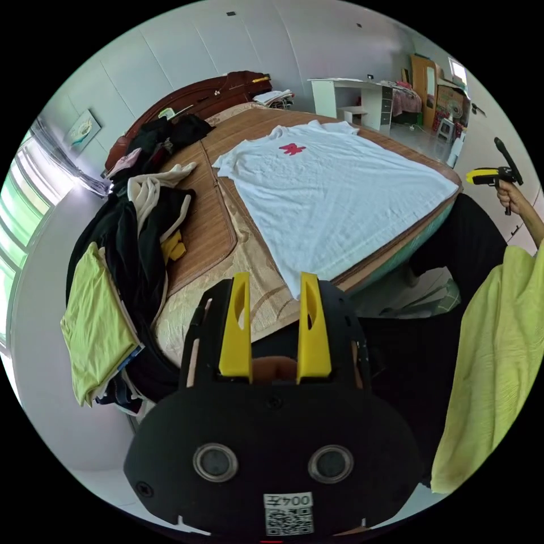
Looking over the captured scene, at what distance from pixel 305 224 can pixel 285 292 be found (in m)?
0.147

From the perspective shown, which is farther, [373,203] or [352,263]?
[373,203]

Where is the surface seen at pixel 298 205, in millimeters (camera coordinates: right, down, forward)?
(58, -167, 347)

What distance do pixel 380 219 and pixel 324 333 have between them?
0.298m

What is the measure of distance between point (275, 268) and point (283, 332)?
4.09 inches

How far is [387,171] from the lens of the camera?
33.2cm

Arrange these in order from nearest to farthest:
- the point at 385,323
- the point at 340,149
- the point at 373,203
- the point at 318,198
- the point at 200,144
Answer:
the point at 385,323 → the point at 373,203 → the point at 318,198 → the point at 340,149 → the point at 200,144

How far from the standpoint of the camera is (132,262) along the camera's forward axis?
32.4 cm

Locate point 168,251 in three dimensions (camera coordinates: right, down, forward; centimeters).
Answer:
(-28.5, -7.2, 37.6)

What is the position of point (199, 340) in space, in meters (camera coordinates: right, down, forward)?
(-0.037, 0.031, 0.071)

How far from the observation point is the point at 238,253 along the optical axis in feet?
1.037

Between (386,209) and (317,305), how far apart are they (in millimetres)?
318

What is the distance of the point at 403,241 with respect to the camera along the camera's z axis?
23.9 cm

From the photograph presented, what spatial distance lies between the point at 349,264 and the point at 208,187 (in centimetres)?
53.8

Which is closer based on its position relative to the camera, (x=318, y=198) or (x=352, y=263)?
(x=352, y=263)

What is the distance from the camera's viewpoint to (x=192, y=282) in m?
0.328

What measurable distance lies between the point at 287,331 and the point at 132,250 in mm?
438

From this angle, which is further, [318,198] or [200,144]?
[200,144]

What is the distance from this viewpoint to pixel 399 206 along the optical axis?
0.265 metres

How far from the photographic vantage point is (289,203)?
1.177 feet

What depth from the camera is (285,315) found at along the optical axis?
237mm

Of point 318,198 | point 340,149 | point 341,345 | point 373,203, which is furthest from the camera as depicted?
point 340,149

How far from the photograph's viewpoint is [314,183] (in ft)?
1.229
